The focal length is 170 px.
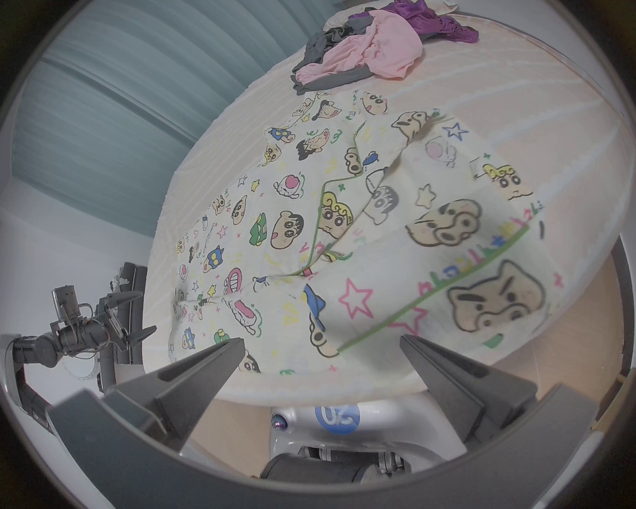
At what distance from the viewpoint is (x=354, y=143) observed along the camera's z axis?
18.2 centimetres

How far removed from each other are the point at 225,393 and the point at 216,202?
0.355 meters

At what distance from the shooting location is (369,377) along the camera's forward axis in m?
0.121

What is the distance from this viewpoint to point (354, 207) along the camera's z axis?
16.4 cm

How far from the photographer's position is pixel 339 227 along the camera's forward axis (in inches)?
6.53

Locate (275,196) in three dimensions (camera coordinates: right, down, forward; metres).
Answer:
(-0.059, -0.082, 0.233)

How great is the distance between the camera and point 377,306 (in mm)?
103

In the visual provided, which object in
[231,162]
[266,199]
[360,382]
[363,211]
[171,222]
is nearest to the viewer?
[360,382]

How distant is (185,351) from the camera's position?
245mm

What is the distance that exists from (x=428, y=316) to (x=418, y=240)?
0.159 feet

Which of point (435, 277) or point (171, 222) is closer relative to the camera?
point (435, 277)

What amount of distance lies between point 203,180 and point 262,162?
35.6 centimetres

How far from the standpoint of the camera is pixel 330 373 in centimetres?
13.4

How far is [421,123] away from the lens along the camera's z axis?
12.9 centimetres

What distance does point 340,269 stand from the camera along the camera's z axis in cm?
11.9

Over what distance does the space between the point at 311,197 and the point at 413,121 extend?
0.140 meters

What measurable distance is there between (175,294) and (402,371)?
0.497 m

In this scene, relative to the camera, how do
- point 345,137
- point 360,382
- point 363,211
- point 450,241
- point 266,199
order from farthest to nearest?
point 266,199, point 345,137, point 363,211, point 360,382, point 450,241

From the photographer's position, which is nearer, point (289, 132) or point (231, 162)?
point (289, 132)

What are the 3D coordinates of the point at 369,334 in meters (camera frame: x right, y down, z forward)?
(0.034, 0.053, 0.105)

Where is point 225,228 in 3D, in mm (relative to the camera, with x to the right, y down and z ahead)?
(-167, -46, 288)

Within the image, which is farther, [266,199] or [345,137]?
[266,199]

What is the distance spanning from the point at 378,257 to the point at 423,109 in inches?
6.73
